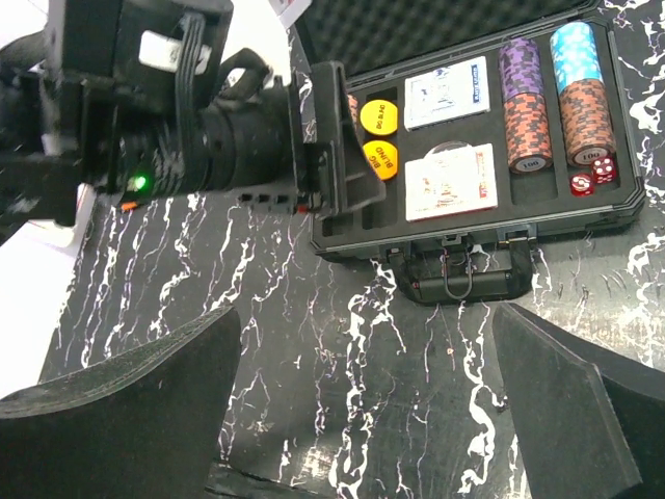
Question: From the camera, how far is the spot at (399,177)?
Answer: 47.7 centimeters

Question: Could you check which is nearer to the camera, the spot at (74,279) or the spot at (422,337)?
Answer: the spot at (422,337)

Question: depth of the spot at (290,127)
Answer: 29.7 centimeters

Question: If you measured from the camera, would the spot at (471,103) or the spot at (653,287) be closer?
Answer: the spot at (653,287)

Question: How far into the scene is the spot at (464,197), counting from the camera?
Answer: 42.2 centimeters

